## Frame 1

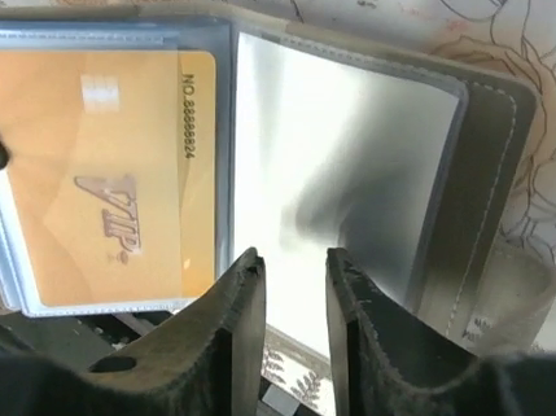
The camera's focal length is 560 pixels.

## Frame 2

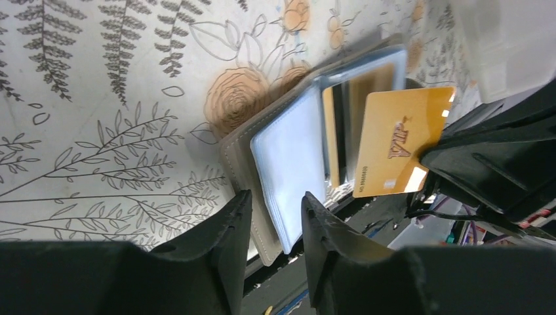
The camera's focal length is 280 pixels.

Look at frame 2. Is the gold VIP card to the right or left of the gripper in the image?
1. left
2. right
2.
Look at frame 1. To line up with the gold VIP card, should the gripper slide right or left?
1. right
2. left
2.
